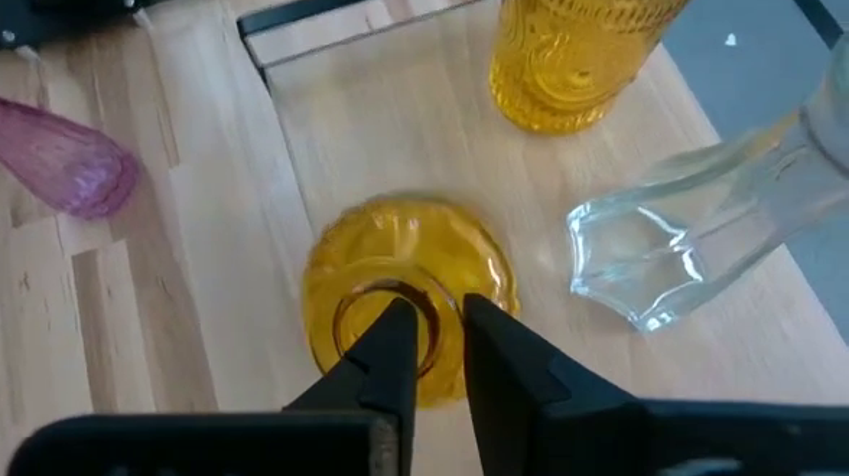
Input: Should I advise someone starting from the pink vase near column 67, row 162 to search to the right in the image for the yellow vase near column 584, row 23?
Output: yes
Input: To crop the pink vase near column 67, row 162 out of this picture while leaving the yellow vase near column 584, row 23 in, which edge, right or left, should the crop come from?
Output: left
Input: In pixel coordinates with the origin at the top-left and y increasing downward, which has the larger y value: the pink vase near column 67, row 162 or the yellow vase near column 584, row 23?
Output: the pink vase
